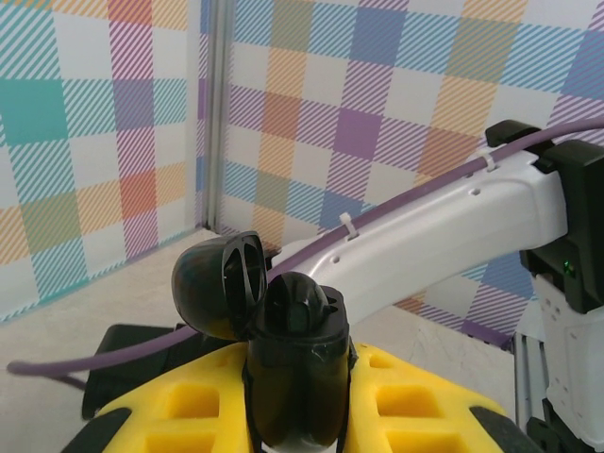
The depth of the black charging case at pixel <297, 369> is 6.6 cm.
The depth of the point at <513, 279> is 68.5 cm.
The depth of the point at <188, 407> is 7.2 cm.
The depth of the point at <168, 324> is 60.1 cm.
